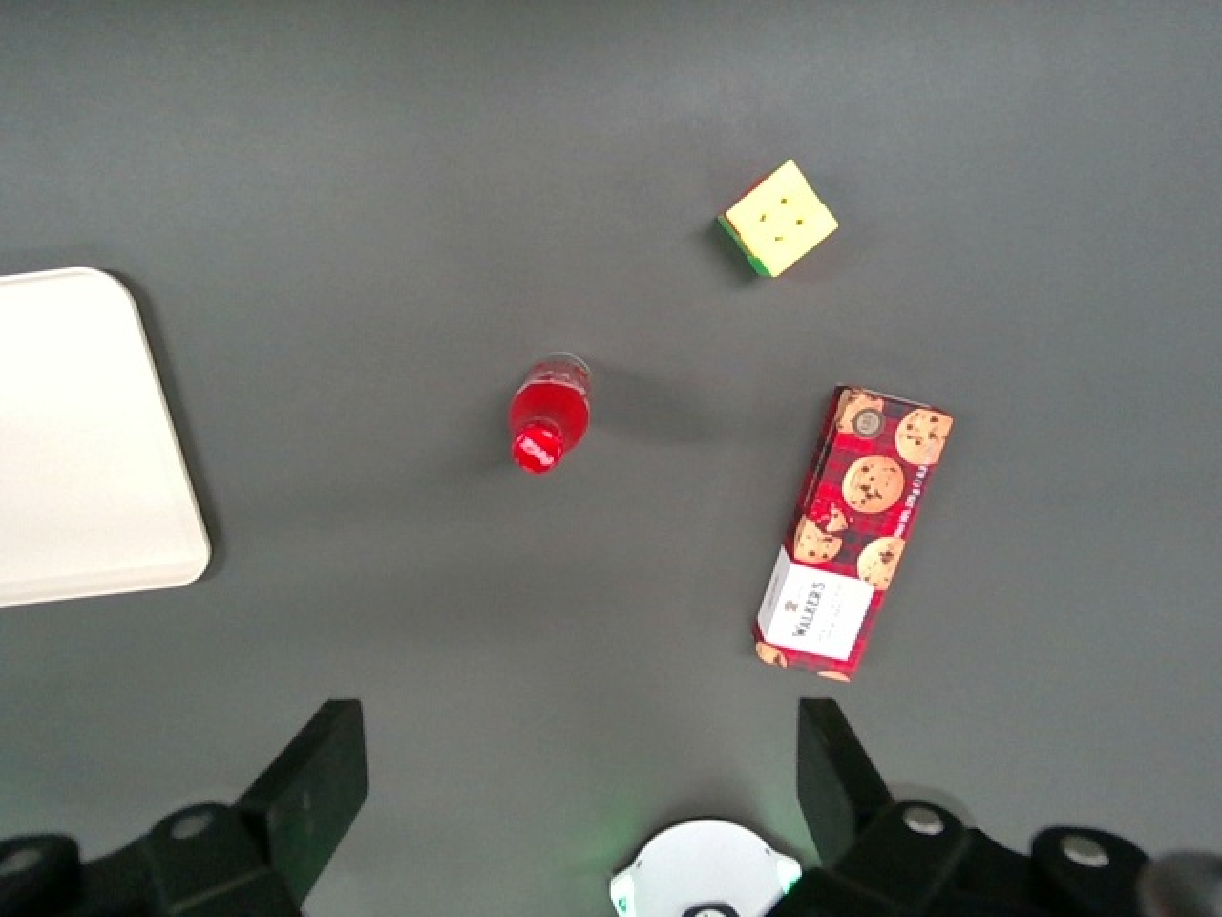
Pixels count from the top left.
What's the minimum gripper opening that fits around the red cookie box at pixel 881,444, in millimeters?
91 mm
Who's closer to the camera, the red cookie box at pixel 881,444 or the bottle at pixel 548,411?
The bottle
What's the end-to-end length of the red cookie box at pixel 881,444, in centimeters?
23.4 cm
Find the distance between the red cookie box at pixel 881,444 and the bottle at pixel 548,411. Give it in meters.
0.269 m
